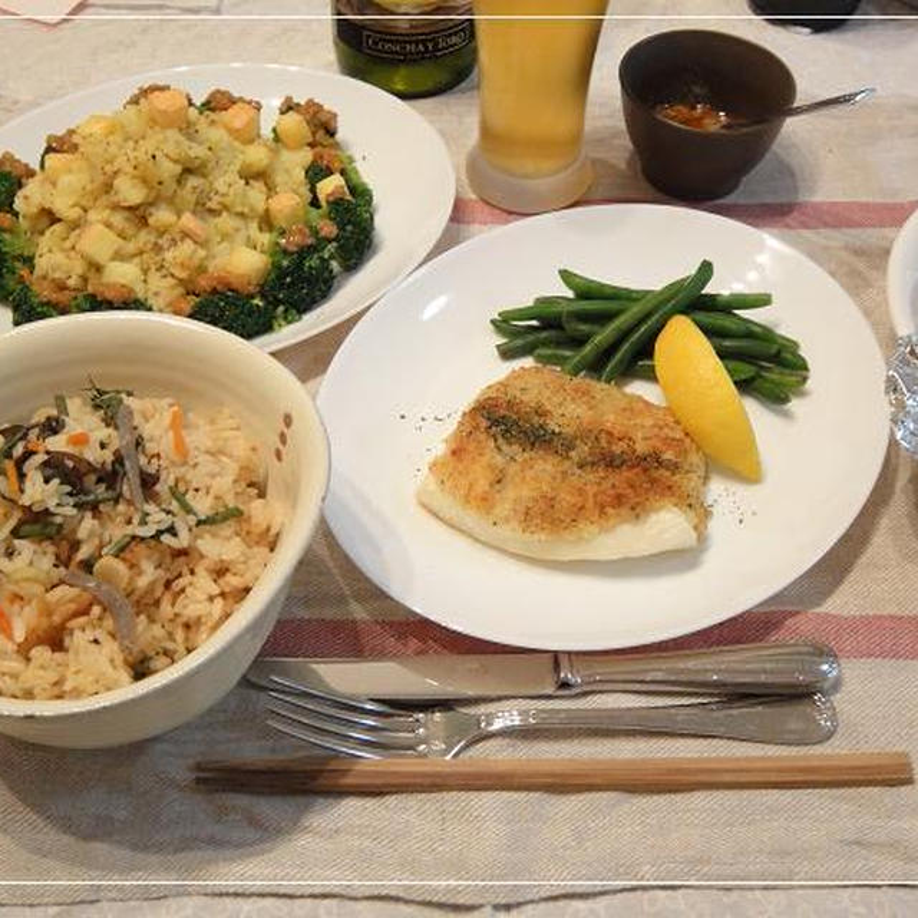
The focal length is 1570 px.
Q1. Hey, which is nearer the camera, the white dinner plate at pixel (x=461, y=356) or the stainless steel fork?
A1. The stainless steel fork

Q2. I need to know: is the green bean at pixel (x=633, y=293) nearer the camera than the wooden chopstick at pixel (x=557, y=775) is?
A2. No

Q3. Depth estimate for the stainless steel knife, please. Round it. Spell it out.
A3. Fifty-three centimetres

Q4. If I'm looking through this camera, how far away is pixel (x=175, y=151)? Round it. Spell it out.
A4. Sixty-five centimetres

